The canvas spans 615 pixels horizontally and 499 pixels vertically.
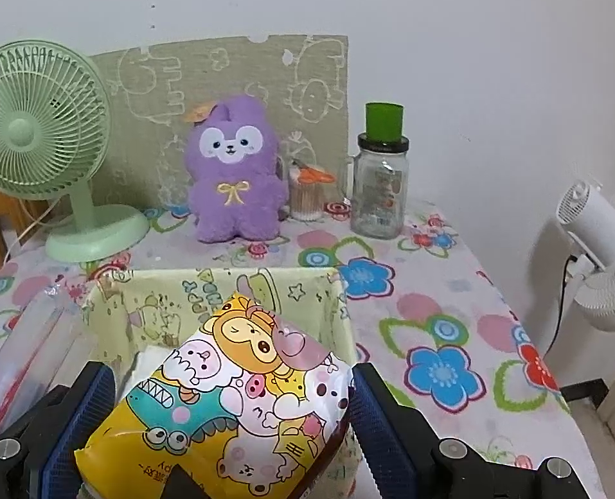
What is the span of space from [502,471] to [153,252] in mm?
525

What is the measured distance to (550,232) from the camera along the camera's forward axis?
0.760 m

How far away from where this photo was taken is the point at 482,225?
0.738 metres

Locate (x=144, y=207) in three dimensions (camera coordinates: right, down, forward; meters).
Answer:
(-0.290, -0.078, 0.669)

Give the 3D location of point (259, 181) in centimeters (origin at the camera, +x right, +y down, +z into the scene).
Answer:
(-6.5, -9.4, 54.1)

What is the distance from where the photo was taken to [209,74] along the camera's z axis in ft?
1.874

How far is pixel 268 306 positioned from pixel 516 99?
616mm

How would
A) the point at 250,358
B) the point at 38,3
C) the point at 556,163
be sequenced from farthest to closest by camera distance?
the point at 556,163 → the point at 38,3 → the point at 250,358

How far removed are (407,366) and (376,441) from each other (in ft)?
0.928

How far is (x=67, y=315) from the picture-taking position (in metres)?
0.125

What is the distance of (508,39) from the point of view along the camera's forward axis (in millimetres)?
570

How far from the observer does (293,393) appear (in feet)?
0.340

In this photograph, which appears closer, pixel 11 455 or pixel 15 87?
pixel 11 455

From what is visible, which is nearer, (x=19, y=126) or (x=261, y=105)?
(x=19, y=126)

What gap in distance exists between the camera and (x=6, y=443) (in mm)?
59

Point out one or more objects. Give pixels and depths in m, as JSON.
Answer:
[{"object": "pale yellow fabric basket", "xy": [130, 302], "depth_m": 0.310}, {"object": "yellow cartoon-printed bag", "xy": [233, 405], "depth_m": 0.094}]

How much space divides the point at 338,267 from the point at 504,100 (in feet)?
1.502

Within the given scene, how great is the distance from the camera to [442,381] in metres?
0.337
